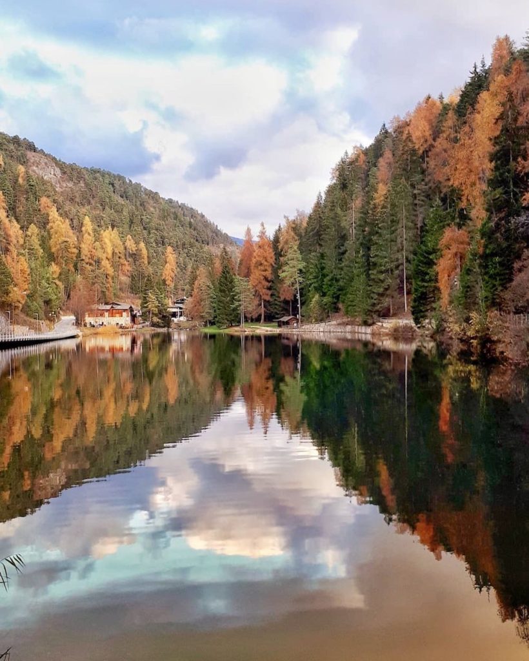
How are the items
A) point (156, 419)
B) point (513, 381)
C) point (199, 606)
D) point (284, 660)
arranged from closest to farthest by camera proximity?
point (284, 660) → point (199, 606) → point (156, 419) → point (513, 381)

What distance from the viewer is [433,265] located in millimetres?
55188

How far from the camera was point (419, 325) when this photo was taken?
58.5m

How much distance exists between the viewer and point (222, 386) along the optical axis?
92.5 feet

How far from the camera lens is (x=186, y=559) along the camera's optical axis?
8.38 meters

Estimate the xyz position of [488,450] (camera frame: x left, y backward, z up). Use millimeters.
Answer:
(-5525, -14258, -2958)

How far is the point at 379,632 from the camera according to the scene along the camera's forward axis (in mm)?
6402

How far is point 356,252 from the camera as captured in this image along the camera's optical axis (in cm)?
7838

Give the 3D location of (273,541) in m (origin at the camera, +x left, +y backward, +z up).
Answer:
(-0.15, -8.97, -3.27)

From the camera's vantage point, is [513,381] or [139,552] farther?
[513,381]

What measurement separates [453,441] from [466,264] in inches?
1140

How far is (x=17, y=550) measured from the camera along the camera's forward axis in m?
8.83

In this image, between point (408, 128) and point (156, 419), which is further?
point (408, 128)

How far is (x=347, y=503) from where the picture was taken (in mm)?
10789

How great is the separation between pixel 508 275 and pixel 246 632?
33.0m

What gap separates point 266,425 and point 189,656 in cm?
1245

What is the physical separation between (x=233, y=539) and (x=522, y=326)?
2718 cm

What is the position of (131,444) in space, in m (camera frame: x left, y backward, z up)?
(3.68, -16.00, -3.16)

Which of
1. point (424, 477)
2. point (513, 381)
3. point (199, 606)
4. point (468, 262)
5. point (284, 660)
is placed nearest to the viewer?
point (284, 660)

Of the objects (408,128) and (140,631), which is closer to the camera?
(140,631)

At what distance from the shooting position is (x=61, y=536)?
30.8 ft

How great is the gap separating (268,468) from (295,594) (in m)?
6.14

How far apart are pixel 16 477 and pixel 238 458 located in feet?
16.7
